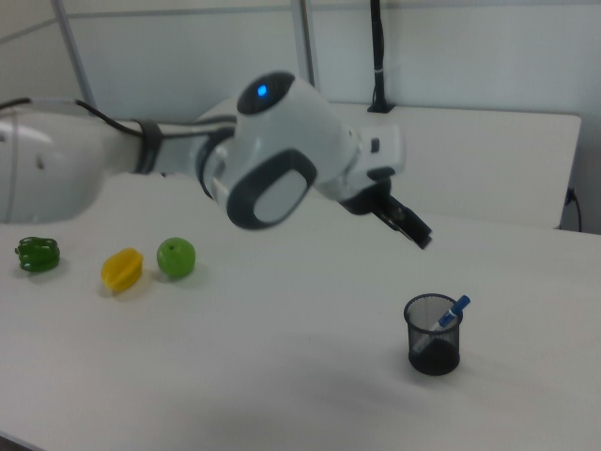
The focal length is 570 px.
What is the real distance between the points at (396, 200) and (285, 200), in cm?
20.4
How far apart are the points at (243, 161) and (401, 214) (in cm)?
23.4
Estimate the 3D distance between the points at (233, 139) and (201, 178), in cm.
7.9
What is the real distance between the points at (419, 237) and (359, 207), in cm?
9.6
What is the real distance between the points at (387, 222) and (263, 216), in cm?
21.3
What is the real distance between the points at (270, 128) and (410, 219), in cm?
24.1
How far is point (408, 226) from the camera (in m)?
0.743
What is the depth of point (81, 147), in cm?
51.6
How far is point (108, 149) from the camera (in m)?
0.574
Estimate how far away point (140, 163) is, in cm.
65.8
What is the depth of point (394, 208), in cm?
75.2
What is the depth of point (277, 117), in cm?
59.5
